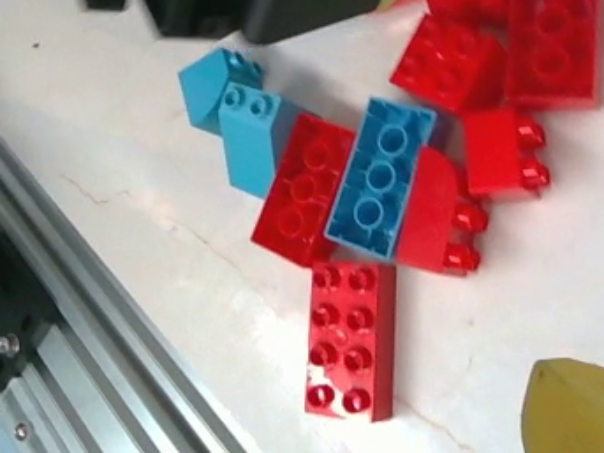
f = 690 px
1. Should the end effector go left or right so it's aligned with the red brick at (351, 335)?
Right.
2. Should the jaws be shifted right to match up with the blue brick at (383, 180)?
Yes.
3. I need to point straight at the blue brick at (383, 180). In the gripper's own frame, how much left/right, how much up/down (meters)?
Right: 0.056 m; down: 0.076 m.
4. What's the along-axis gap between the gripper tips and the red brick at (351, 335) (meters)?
0.151 m.
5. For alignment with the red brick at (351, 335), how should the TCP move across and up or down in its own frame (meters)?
Right: 0.041 m; down: 0.129 m.
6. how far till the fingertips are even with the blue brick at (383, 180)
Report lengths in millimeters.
188 mm.
